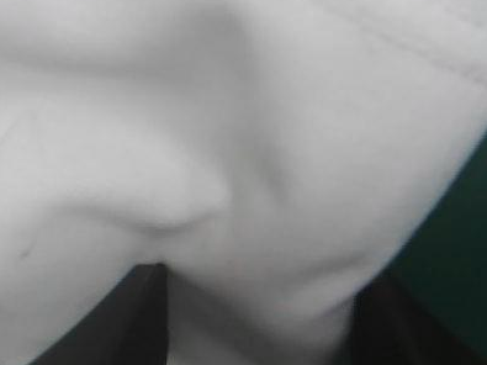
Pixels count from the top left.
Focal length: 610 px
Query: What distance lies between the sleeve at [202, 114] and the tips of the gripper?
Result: 4.1 cm, roughly.
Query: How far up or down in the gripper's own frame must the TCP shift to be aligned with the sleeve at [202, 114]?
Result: Move 3.9 cm up.
